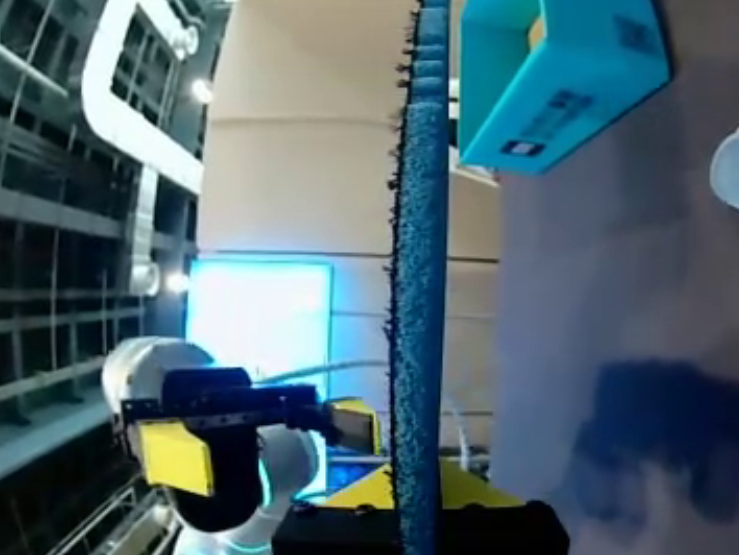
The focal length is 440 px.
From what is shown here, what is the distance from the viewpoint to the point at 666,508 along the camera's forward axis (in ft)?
0.987

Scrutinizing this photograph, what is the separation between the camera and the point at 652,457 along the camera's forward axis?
0.340 m

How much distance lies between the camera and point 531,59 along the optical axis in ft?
1.176

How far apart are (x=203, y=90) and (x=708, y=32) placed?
6258 millimetres

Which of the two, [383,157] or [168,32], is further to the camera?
[168,32]

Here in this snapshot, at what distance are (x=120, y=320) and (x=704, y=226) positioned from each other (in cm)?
664.1

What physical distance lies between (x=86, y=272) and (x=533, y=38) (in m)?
5.780

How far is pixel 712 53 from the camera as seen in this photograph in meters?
0.258

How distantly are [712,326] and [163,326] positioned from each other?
6707 millimetres

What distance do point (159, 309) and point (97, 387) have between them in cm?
150.5

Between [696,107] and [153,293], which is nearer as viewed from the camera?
[696,107]

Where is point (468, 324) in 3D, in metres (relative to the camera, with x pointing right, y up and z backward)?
(0.460, -0.218, -2.005)

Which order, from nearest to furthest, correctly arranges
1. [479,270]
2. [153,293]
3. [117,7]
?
[479,270]
[117,7]
[153,293]

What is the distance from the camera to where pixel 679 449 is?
30.1 centimetres

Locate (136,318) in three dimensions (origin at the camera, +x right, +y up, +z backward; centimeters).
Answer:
(-353.9, -56.3, -598.5)

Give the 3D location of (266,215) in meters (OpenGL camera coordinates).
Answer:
(-0.486, 0.289, -2.013)

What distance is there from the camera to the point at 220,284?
5.926ft

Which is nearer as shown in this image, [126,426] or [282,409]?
[126,426]

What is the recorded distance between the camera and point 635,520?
34.6 centimetres

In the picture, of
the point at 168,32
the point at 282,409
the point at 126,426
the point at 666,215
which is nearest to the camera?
the point at 126,426

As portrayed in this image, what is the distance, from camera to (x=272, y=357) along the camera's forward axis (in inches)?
70.72

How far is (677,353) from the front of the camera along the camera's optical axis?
0.325 m

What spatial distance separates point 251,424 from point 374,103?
2002 millimetres
